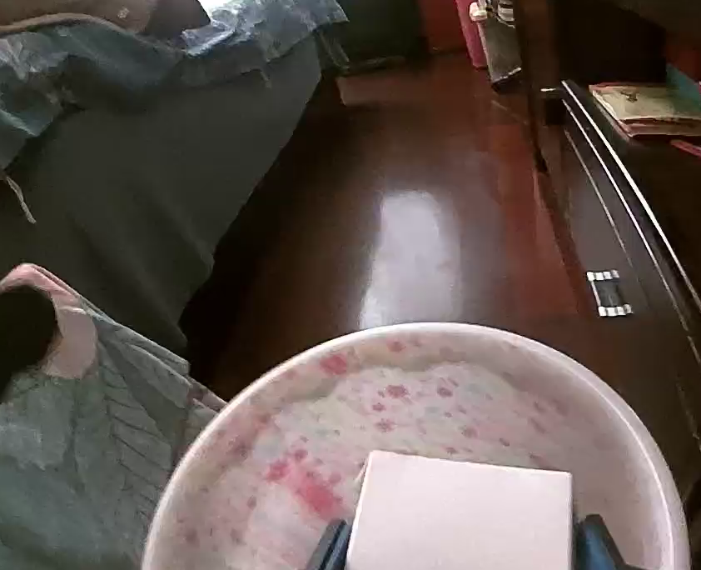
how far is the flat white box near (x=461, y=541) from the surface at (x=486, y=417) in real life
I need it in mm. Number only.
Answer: 166
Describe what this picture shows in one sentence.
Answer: A pale boxy object sits between dark gripper jaws above a round, light-coloured surface with pink and red spots, in a room with a shiny reddish-brown floor, dark wooden furniture and draped fabric.
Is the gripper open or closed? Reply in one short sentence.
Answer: The gripper is open, with its jaws apart on either side of a pale boxy object.
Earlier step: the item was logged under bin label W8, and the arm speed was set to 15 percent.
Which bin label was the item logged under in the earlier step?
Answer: Bin label W8
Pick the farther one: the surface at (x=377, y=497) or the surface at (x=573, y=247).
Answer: surface at (x=573, y=247)
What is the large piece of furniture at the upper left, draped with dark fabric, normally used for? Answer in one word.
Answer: Sleeping
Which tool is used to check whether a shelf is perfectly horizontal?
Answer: A spirit level
